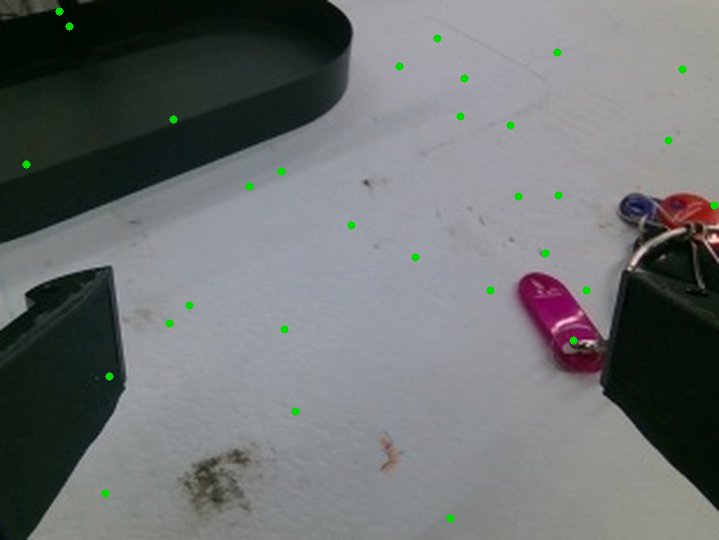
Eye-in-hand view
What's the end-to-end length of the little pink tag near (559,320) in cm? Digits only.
4.7

